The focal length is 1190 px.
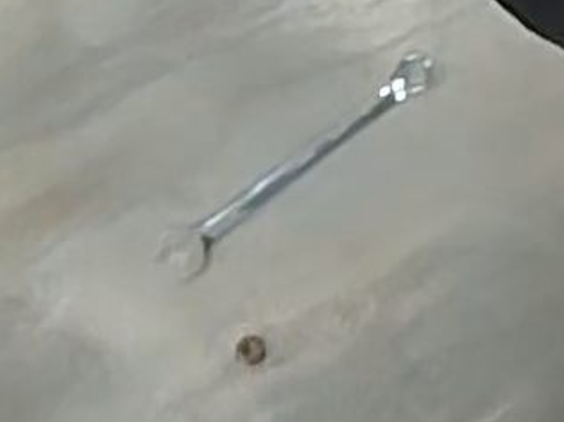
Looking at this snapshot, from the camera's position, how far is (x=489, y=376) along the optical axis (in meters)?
0.631

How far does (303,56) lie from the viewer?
663 mm

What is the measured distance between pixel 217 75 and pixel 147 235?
9.8cm

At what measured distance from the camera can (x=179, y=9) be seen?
0.673 m

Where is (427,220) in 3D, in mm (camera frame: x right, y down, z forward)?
(78, 5, 641)

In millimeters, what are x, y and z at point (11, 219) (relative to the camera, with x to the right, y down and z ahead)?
(-145, 4, 639)

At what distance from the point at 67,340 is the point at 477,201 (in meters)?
0.230

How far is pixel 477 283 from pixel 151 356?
6.97 inches

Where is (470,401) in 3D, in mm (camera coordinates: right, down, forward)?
(98, 100, 626)

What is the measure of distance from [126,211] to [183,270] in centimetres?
4.6

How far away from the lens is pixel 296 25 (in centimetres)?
67.3

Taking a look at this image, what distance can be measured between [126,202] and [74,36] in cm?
10.0

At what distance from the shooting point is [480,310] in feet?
2.088

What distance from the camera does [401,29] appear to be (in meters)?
0.673

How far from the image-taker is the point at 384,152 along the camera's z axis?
64.8cm

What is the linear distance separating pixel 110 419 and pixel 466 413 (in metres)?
0.185

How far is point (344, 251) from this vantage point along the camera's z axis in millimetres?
639

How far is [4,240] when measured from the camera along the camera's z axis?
25.07 inches
